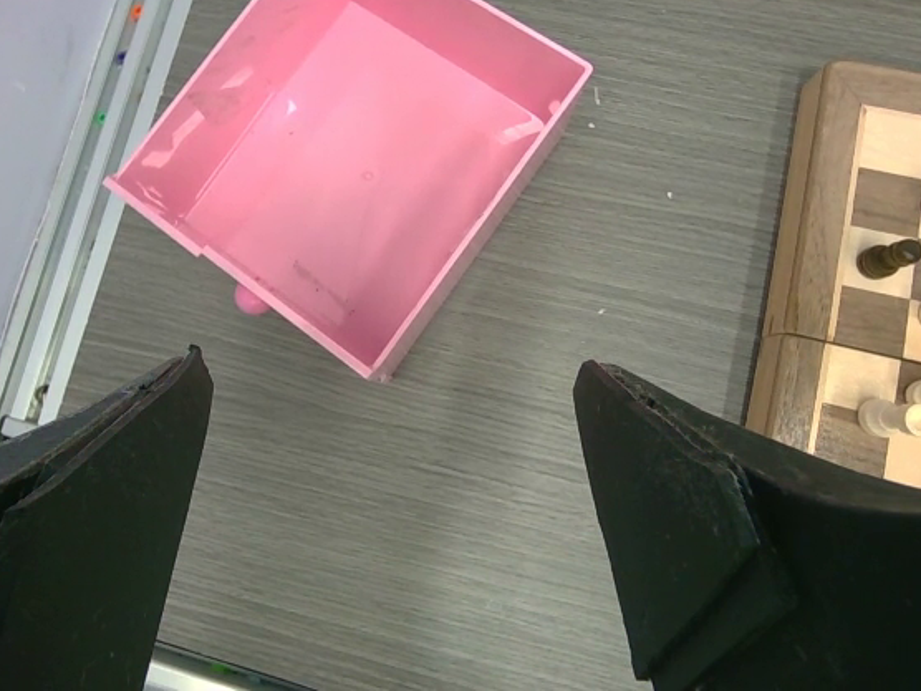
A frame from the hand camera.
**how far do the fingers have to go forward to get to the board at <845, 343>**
Around 9.0 cm to go.

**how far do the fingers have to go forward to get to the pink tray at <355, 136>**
Around 21.3 cm to go.

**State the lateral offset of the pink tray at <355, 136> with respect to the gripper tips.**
It's 2.5 cm left.

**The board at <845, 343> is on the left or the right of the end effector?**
right

